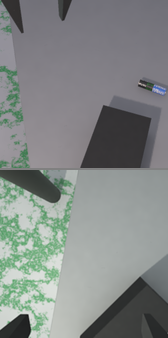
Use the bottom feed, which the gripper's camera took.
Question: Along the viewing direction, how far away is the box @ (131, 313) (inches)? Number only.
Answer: 12.0

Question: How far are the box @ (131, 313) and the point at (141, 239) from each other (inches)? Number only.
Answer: 5.8

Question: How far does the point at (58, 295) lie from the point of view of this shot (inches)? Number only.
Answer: 14.6

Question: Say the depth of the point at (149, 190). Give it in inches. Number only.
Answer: 12.6

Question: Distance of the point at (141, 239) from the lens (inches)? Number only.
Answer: 13.3

